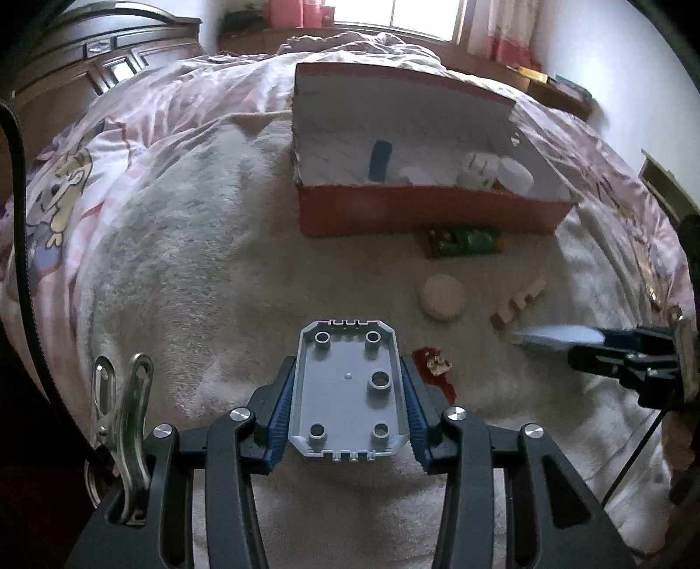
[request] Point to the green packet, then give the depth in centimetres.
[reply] (464, 241), 19.6 centimetres
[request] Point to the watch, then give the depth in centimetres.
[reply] Not visible.
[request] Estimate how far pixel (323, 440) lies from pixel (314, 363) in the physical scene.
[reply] 3.6 centimetres.
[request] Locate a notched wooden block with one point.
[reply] (519, 302)
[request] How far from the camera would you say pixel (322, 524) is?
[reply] 9.0 centimetres.
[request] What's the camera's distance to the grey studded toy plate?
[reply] 10.1 centimetres.
